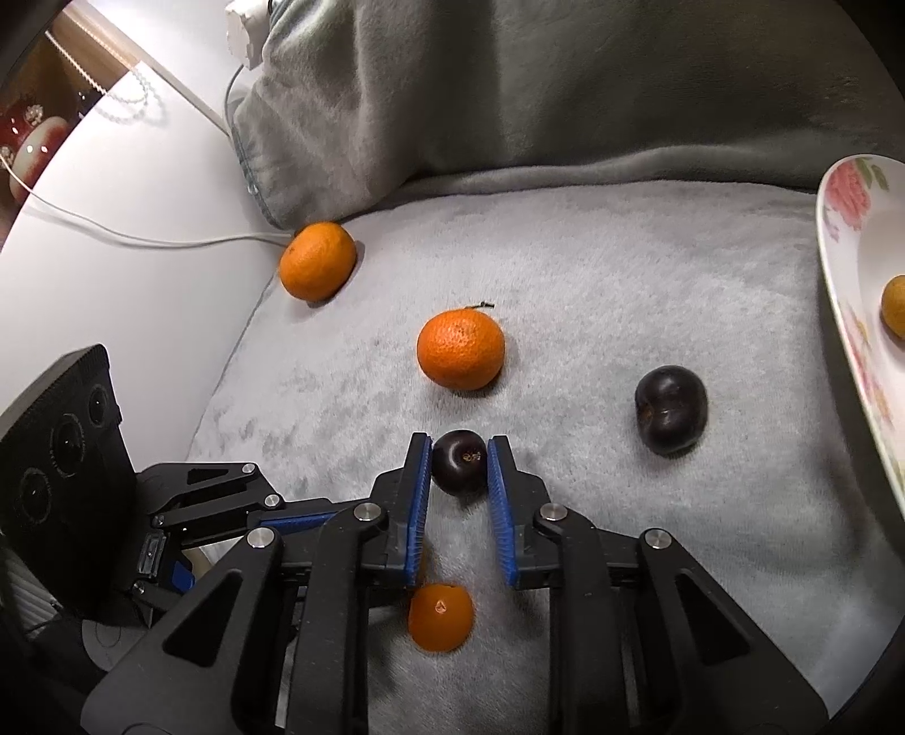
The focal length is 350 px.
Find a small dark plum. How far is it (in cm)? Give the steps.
Position in the image: (460, 470)
Edge pixels: (459, 429), (459, 497)
Apparent span = 497 - 429 = 68 px
True span ~ 2.5 cm
Distance from the camera = focal length * true span / apparent span = 350 * 2.5 / 68 = 12.9 cm
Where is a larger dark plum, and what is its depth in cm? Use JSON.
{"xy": [672, 407], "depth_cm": 8.7}
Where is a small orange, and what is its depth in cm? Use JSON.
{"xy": [440, 617], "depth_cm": 9.5}
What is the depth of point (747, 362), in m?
0.09
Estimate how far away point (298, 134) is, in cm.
25.0
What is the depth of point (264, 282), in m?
0.40
